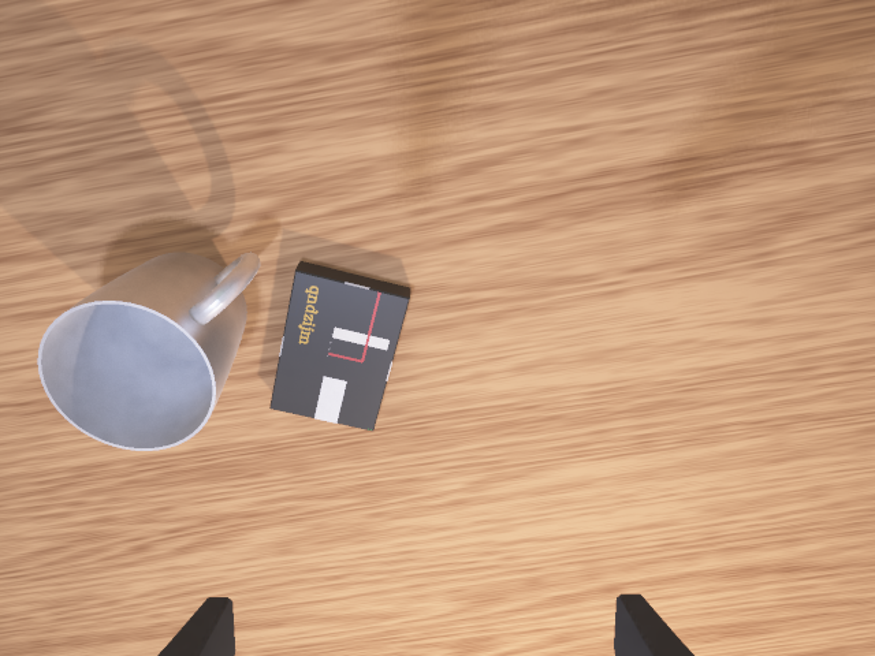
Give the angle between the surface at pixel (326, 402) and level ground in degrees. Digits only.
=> 0
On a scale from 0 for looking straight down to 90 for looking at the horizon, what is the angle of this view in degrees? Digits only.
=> 26
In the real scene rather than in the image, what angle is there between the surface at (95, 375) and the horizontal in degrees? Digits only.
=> 86
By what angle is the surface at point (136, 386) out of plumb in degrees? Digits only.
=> 5
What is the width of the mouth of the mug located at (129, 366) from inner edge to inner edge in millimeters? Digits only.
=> 79
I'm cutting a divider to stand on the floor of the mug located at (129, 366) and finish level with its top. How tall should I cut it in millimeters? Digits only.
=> 78
